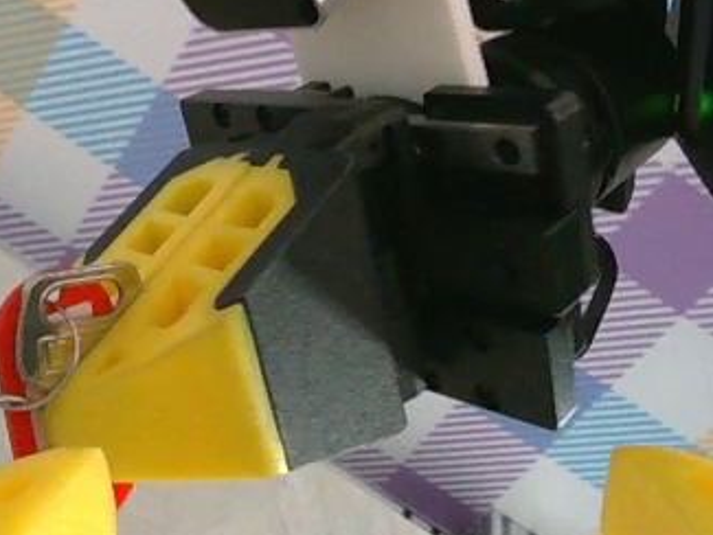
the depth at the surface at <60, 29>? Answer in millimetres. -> 655 millimetres
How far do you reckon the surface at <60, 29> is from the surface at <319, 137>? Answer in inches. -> 22.0 inches
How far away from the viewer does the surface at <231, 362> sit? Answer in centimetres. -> 14.5 centimetres
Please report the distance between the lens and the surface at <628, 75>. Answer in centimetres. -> 23.4 centimetres
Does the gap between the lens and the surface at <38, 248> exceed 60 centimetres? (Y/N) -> Y
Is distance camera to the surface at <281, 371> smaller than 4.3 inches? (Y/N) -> N
